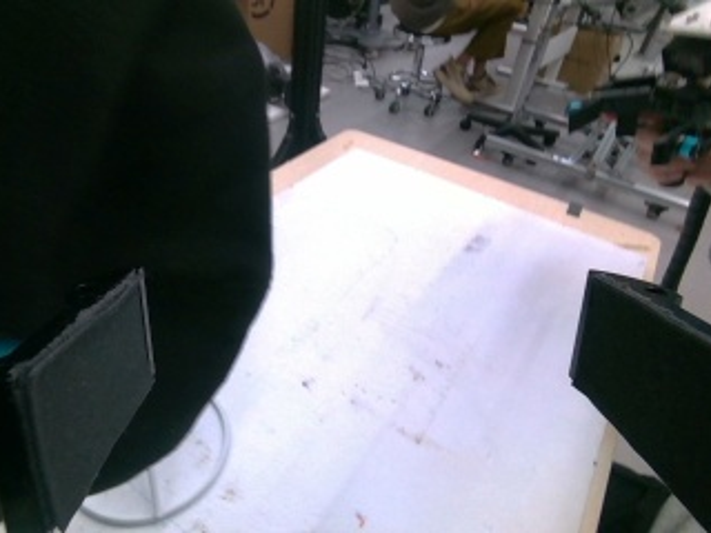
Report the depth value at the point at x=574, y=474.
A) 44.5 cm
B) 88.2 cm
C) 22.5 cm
A

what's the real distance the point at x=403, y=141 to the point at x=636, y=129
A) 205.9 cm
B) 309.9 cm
A

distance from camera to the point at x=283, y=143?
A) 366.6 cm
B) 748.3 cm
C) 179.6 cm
C

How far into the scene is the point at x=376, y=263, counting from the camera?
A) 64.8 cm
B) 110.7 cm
A

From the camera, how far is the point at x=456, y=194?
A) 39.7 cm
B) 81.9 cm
B

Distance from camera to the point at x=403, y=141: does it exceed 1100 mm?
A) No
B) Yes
B

